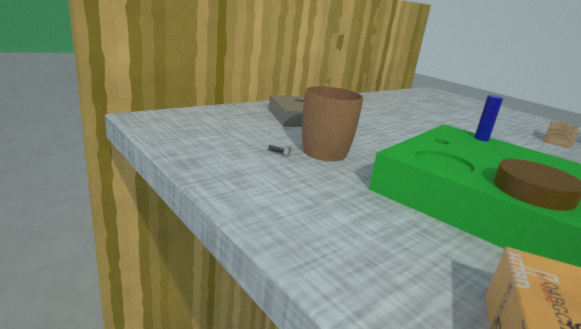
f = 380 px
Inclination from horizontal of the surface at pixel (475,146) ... 0°
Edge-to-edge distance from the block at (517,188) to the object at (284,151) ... 8.4 centimeters
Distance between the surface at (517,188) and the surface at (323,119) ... 16.2 centimeters
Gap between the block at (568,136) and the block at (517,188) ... 19.1 centimeters
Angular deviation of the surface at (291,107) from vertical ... 89°
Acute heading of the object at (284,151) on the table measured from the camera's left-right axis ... 23°
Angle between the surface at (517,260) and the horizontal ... 0°
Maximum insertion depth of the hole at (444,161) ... 0.3 centimeters
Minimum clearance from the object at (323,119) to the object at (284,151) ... 1.5 centimeters
